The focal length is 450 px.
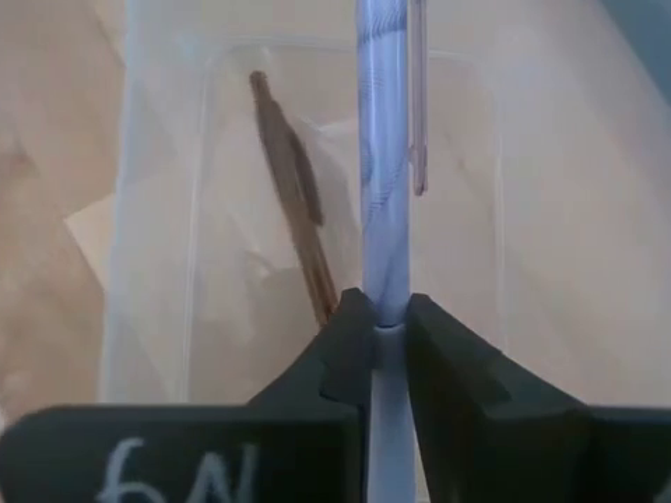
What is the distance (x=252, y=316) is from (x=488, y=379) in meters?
0.114

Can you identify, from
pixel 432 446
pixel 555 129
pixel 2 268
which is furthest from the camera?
pixel 555 129

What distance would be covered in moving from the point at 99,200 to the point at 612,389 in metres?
0.209

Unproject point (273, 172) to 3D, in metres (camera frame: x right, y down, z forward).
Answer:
(-0.024, -0.031, 0.177)

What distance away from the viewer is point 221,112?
7.02 inches

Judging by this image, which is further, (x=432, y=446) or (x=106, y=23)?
(x=106, y=23)

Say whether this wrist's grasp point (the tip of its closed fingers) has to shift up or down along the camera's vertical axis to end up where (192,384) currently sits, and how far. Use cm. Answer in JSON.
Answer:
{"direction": "down", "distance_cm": 2.9}

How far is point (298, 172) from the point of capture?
0.178 m

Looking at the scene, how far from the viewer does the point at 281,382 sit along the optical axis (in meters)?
0.066

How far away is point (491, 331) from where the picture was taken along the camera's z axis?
176 millimetres

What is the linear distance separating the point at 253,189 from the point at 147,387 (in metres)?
0.081

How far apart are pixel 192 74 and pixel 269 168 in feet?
0.160

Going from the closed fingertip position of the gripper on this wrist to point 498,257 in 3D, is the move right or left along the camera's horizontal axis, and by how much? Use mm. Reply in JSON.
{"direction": "right", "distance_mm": 54}

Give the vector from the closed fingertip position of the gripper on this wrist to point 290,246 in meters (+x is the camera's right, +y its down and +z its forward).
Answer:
(-0.029, -0.020, 0.064)

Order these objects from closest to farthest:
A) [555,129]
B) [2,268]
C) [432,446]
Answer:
[432,446]
[2,268]
[555,129]

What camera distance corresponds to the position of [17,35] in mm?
174

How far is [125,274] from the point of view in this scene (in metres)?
0.166

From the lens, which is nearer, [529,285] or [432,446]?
[432,446]

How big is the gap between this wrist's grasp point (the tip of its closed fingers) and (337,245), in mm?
70

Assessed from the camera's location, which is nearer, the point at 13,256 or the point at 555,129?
the point at 13,256

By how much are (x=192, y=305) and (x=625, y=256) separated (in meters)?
0.176

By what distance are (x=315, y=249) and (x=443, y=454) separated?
0.350ft

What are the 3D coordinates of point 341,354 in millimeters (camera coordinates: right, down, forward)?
(1, 17, 75)

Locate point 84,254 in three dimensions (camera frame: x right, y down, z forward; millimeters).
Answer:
(-91, 1, 165)

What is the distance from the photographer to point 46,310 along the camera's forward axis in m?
0.161

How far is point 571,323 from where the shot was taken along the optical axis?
0.179 metres

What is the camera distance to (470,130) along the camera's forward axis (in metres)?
0.189
